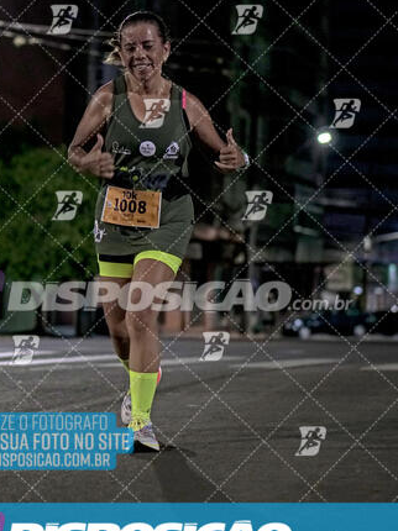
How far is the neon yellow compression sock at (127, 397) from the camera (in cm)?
670.7
